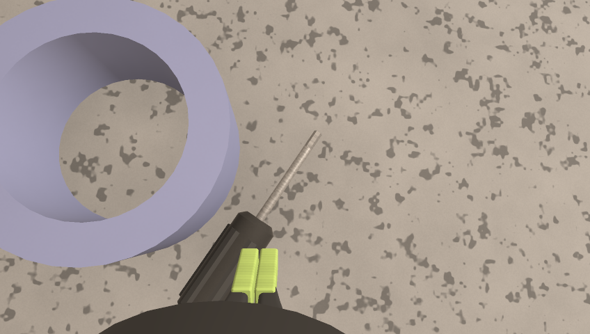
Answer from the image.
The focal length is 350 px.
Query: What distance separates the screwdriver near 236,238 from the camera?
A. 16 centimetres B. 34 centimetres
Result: A
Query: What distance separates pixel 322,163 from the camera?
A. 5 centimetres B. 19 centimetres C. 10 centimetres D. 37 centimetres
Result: B
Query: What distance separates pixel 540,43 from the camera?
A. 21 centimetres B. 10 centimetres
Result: A
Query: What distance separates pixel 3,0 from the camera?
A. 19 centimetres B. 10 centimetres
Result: A
